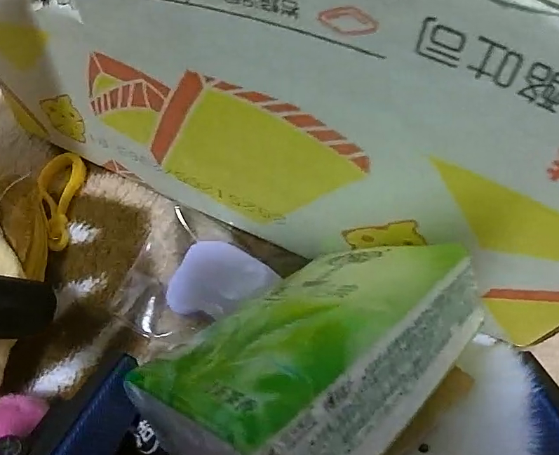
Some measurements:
- what is distance of the green tissue pack at (315, 377) to the camera
Use mm. Roughly is fine.
- 68 mm
- Tell me: pixel (89, 398) or pixel (294, 437), which is nearer the camera?
- pixel (294, 437)
- How distant is the green tissue pack at (315, 377) from the point at (356, 60), in mm? Roughly is fine.
- 57 mm
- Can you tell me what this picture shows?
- It shows a close-up of a jumble of items, including a green plastic-wrapped packet and a large white package printed with yellow and red drawings.
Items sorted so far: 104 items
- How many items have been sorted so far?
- So far, 104 items have been sorted.
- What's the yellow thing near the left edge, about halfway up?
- A yellow plastic clip
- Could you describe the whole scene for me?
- Various small items are crowded together on and around a soft, brown and cream fuzzy surface. A white package with yellow and red artwork and upside-down writing fills the top, and a shiny green packet lies in front of it. Around them are a pale purple object by some clear plastic, a yellow clip, some dark blue items and a bit of white fluff.
